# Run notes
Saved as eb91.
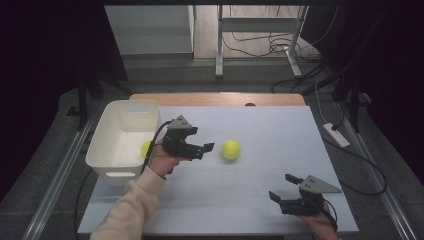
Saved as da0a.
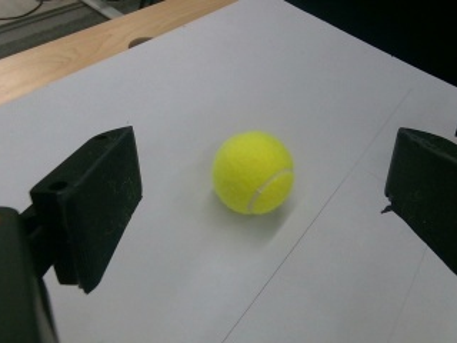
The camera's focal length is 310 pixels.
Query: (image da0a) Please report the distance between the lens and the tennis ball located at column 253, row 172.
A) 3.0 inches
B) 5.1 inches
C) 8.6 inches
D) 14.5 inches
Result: C
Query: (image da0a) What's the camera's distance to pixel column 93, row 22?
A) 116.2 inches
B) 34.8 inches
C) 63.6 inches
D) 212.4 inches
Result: C
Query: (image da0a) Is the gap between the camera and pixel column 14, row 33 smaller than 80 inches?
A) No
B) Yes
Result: B
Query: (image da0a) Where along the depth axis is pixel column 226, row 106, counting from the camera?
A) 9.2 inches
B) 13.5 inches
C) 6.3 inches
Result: B
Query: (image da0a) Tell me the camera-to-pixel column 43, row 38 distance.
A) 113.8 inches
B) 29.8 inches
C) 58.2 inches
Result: C
